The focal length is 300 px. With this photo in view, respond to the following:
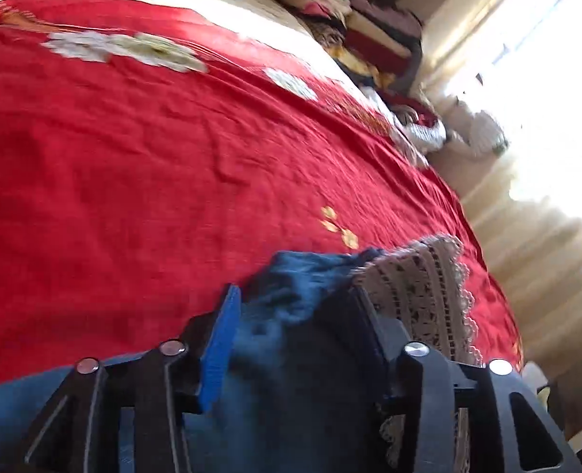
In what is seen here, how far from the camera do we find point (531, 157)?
1.127 m

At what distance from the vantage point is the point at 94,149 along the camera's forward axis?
0.517ft

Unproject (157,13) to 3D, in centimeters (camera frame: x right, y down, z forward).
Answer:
(-22.5, -36.4, 34.4)

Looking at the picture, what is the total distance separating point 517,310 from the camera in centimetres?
119.5

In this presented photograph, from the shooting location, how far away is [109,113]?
7.06 inches

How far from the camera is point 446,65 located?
136.7 centimetres

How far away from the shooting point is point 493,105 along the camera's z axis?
5.002 ft

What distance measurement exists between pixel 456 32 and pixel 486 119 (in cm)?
57.8

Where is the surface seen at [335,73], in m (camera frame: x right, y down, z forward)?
(0.119, -0.431, 0.688)

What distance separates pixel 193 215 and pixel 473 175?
168.8cm

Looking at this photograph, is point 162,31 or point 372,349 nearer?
point 372,349

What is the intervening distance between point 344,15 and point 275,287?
1.723m

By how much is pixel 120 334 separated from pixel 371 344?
111mm

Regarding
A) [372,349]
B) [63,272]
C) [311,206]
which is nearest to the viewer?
[372,349]

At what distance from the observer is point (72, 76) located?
0.171 m

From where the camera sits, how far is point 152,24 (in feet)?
1.036

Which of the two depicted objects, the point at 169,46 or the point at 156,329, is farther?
the point at 169,46

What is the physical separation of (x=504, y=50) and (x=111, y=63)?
2736mm

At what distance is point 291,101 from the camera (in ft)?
1.217

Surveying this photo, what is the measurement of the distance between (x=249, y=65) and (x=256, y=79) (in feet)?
0.225

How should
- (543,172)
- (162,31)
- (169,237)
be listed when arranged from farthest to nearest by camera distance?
1. (543,172)
2. (162,31)
3. (169,237)

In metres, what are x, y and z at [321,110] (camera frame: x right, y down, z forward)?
(0.043, -0.179, 0.390)

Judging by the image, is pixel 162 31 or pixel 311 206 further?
pixel 162 31
